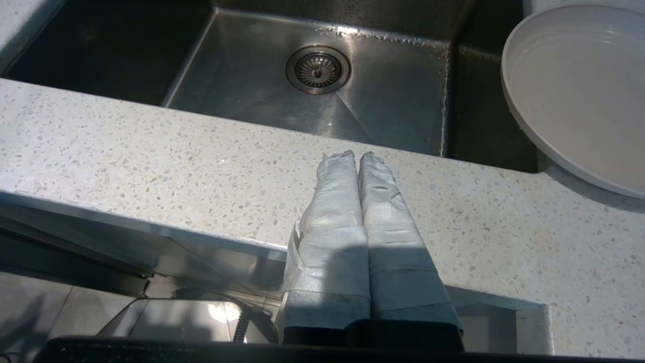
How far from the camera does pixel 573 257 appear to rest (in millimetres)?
215

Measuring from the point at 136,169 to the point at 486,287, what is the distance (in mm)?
265

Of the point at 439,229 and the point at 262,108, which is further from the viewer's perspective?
the point at 262,108

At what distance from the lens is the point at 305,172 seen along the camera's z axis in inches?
9.84

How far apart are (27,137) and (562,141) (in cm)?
42.6

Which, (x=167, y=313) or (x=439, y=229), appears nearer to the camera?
(x=439, y=229)

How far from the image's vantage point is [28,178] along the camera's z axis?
247 millimetres

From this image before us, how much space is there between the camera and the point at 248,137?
0.875 feet

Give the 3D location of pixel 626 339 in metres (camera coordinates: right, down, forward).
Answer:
(0.179, 0.093, 0.191)

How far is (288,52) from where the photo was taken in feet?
1.99

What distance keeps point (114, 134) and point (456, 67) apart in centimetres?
52.5

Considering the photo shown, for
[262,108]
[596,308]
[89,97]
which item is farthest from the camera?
[262,108]

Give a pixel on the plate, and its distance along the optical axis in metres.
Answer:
(580, 96), 0.270 metres

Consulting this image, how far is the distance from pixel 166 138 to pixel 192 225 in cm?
8.4

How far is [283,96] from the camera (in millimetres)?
559

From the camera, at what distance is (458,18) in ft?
1.86

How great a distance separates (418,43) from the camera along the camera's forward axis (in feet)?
2.00

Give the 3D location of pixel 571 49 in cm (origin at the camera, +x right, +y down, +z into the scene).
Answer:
(22.3, -11.9, 28.9)
